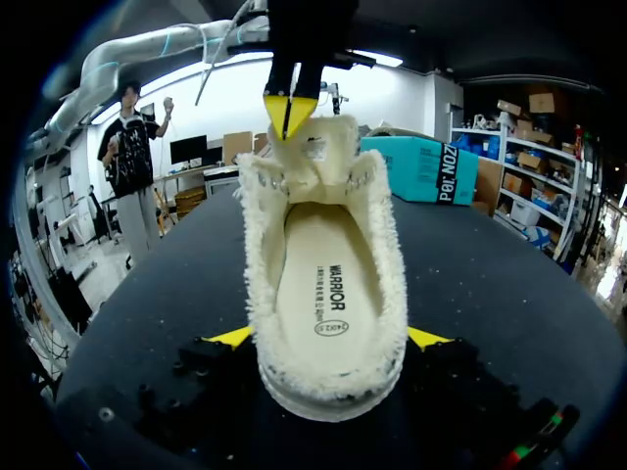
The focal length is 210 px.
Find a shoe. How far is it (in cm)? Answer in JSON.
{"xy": [325, 274], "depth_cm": 13.1}
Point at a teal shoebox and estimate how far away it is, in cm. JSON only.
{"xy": [427, 170], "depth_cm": 38.8}
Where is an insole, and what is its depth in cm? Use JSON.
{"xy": [329, 294], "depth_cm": 11.7}
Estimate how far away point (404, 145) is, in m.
0.39
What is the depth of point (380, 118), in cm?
282.5
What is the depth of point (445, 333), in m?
0.12
